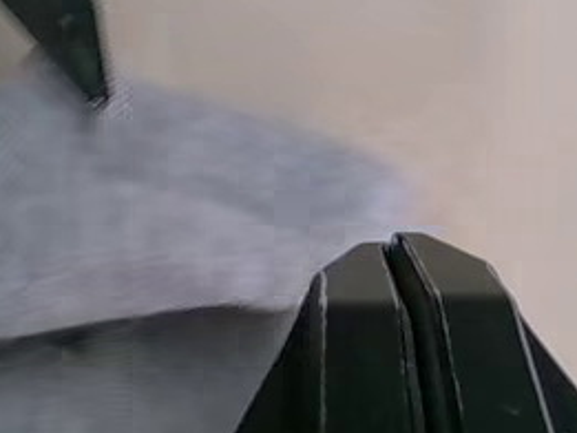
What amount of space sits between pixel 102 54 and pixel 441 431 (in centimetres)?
12.6

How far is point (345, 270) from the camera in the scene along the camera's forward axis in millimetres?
81

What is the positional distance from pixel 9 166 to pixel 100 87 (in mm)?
23

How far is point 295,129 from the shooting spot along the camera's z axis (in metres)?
0.181

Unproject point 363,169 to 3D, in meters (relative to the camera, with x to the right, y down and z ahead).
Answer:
(0.015, -0.010, 0.175)

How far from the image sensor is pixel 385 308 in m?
0.074

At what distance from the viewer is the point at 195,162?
0.160 metres

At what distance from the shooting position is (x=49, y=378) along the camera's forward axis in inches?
5.70

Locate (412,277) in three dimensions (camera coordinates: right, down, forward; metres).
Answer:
(0.011, 0.005, 0.078)

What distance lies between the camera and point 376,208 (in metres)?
0.153

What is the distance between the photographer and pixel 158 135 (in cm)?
16.6

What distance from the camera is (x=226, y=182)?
156 millimetres

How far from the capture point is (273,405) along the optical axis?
6.8cm

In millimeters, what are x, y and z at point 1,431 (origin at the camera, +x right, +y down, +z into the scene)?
(-46, 34, 142)
